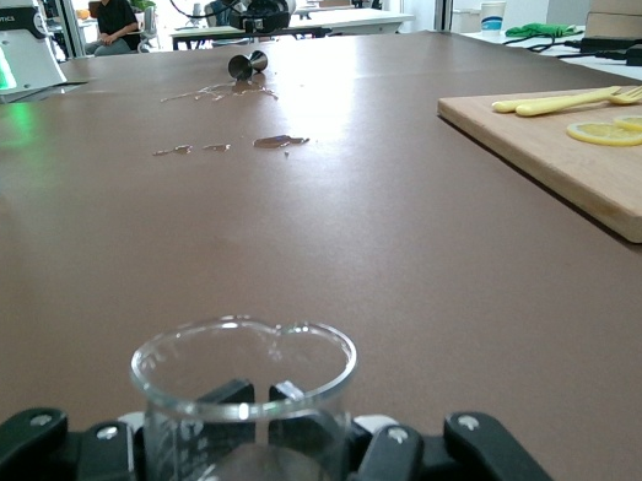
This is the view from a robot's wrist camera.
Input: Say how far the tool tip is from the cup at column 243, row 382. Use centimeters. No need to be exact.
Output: 2
